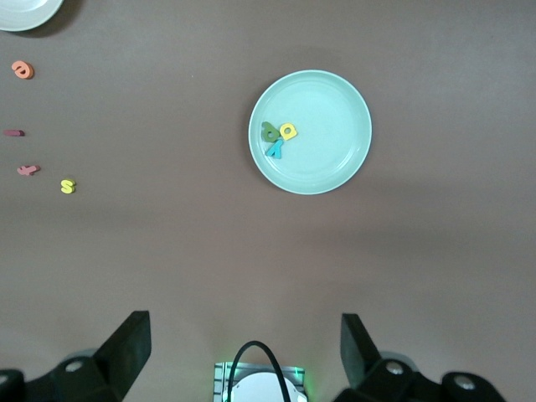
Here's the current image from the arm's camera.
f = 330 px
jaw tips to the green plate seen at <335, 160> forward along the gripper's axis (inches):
16
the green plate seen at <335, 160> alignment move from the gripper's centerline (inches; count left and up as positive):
(-5, 3)
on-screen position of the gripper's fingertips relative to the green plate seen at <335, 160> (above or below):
below
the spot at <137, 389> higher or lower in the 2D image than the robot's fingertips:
lower
